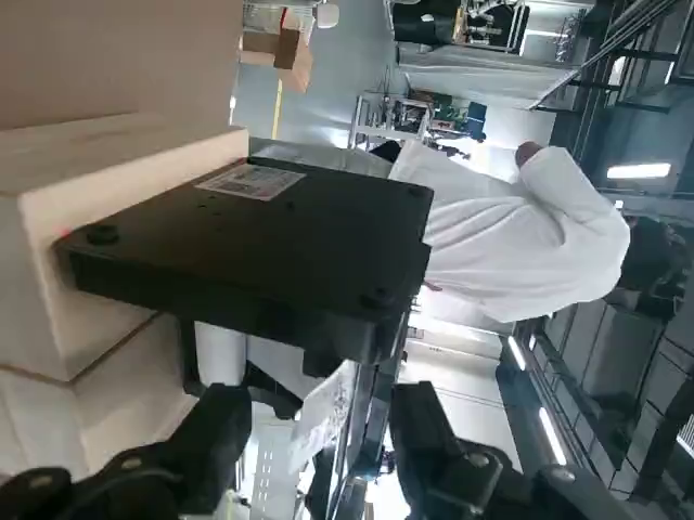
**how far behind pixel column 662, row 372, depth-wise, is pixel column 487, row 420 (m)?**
2.55 m

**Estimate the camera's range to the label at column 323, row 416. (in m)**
0.17 m

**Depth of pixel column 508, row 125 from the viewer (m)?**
6.51 m

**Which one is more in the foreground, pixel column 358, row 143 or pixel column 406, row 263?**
pixel column 406, row 263

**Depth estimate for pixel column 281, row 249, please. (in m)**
0.20 m

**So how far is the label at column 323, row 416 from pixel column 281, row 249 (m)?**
0.08 m

